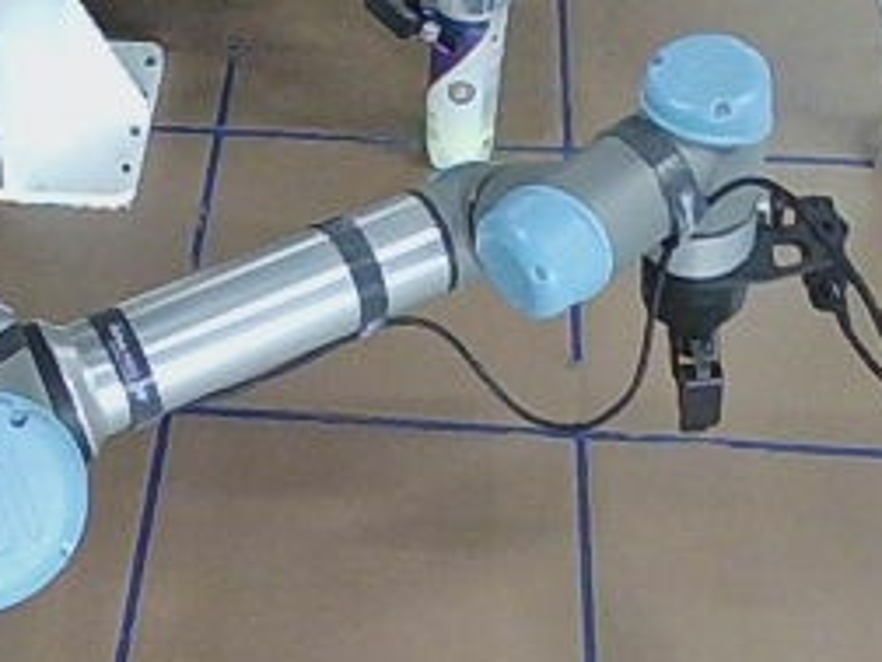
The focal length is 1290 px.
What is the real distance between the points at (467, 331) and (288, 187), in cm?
28.0
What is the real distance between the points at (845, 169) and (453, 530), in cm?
66.4
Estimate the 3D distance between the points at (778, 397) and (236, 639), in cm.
58.1
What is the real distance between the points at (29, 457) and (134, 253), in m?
0.779
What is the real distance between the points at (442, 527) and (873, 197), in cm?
64.8
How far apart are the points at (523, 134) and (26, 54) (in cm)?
55.5
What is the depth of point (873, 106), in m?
1.505
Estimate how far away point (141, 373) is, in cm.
79.6
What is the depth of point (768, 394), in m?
1.267
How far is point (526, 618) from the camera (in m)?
1.126
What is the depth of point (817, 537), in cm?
117.8
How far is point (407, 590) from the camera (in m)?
1.140
